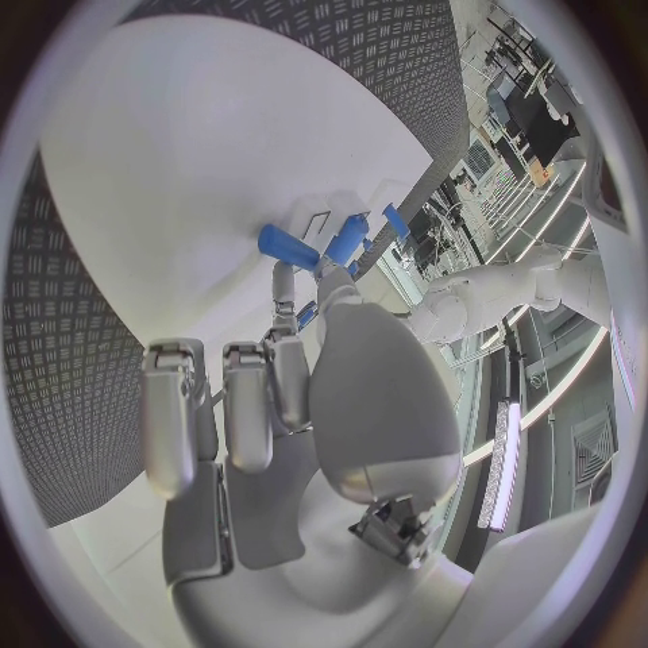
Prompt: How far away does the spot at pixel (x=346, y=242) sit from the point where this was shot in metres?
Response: 0.138 metres

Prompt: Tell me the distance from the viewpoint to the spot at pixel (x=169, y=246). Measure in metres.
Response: 0.060 metres

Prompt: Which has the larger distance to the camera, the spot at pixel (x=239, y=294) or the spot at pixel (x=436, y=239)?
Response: the spot at pixel (x=436, y=239)

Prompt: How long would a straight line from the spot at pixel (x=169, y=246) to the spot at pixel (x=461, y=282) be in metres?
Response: 0.429 metres

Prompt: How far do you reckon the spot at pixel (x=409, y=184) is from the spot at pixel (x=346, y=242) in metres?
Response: 0.183 metres

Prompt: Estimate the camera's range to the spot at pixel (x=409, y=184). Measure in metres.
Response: 0.221 metres

